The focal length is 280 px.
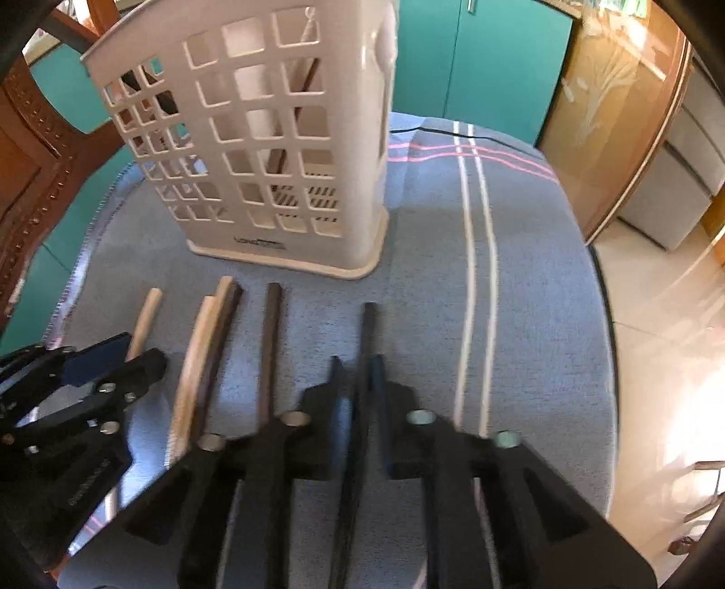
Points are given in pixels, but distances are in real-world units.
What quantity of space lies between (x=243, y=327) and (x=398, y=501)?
0.11 metres

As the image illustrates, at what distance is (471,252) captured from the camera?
0.15 meters

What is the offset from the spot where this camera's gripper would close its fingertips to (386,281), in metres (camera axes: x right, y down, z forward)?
(0.014, -0.043, 0.021)

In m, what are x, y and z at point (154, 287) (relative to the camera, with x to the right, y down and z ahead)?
(-0.137, -0.004, 0.150)

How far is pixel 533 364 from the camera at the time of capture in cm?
11.9

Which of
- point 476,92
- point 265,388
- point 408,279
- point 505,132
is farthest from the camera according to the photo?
point 505,132

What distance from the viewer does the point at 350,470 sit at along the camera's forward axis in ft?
0.34

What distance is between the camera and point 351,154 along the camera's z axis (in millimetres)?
89

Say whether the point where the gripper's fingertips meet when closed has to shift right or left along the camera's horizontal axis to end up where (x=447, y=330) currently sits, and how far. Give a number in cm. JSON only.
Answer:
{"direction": "right", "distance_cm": 4.3}

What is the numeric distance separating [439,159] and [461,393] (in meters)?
0.17

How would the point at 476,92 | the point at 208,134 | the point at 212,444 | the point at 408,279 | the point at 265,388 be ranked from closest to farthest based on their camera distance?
the point at 212,444 → the point at 208,134 → the point at 265,388 → the point at 408,279 → the point at 476,92

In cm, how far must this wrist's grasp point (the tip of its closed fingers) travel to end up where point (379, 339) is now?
1.8

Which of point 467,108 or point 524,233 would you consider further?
point 467,108

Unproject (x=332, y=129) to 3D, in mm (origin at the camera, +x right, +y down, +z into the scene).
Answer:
(-9, -54, 80)

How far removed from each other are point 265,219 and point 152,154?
73 millimetres

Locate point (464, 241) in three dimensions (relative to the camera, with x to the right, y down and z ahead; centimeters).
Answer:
(6.3, -3.2, 15.7)

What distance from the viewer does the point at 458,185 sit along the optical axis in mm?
176

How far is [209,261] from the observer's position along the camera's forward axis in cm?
16.2

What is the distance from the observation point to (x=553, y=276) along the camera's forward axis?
5.49 inches

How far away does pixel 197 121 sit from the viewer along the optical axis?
0.08 meters

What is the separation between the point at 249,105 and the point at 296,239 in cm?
7.3

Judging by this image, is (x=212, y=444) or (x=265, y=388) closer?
(x=212, y=444)

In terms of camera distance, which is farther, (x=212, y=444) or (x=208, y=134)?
(x=208, y=134)

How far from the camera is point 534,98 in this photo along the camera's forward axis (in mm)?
735

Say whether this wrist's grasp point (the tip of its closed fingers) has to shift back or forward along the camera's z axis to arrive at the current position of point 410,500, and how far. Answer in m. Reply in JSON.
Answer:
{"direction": "back", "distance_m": 0.035}

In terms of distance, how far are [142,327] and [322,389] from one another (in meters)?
0.13

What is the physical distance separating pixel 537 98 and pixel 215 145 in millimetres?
1229
